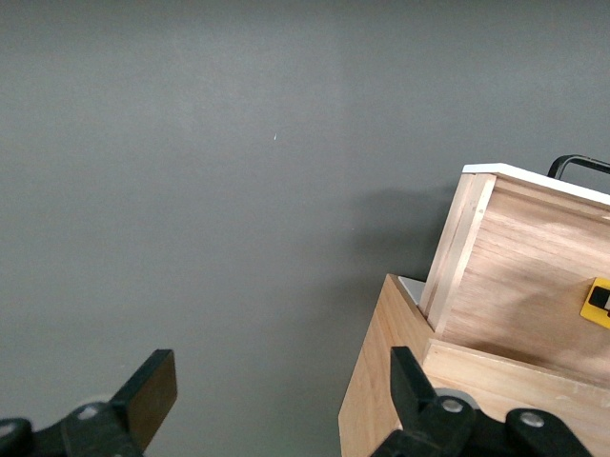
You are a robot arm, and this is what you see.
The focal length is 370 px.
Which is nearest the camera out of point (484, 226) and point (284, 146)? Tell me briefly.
Between point (484, 226) and point (284, 146), the one closer to the camera is point (484, 226).
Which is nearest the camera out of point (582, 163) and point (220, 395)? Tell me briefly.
Between point (582, 163) and point (220, 395), the one closer to the camera is point (582, 163).
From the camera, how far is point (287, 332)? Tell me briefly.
The depth of point (287, 332) is 57.1 centimetres.
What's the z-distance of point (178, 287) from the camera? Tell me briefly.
From the viewpoint of this photo, point (178, 287) is 55.7 centimetres away.
